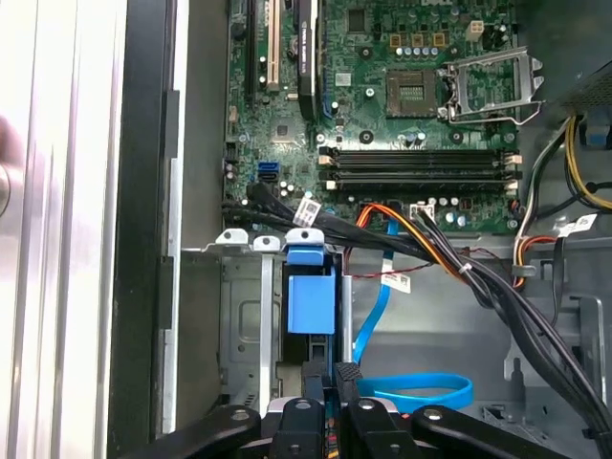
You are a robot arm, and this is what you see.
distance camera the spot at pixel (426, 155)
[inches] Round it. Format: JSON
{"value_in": 12}
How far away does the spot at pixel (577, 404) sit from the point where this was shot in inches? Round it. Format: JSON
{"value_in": 8}
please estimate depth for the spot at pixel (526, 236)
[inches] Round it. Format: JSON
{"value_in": 11}
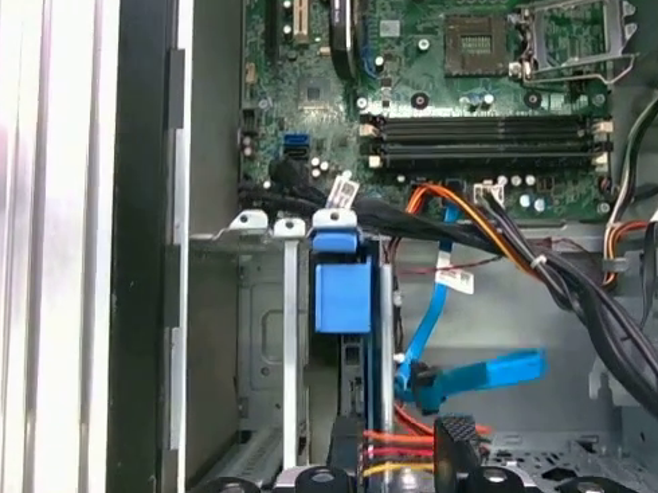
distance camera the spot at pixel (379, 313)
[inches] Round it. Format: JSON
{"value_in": 9}
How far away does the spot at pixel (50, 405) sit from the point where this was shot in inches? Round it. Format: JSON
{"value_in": 15}
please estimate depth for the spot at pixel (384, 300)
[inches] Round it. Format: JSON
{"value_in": 9}
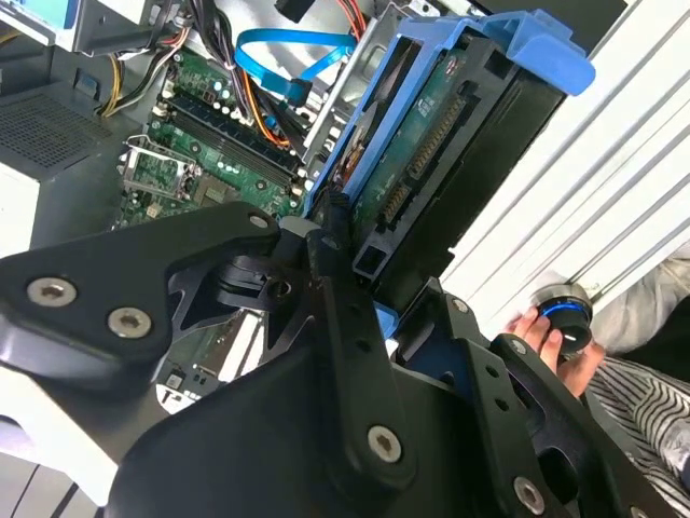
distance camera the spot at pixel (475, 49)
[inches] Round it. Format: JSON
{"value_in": 4}
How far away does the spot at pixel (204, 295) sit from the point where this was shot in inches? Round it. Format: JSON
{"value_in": 4}
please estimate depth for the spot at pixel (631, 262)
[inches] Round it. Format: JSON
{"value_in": 18}
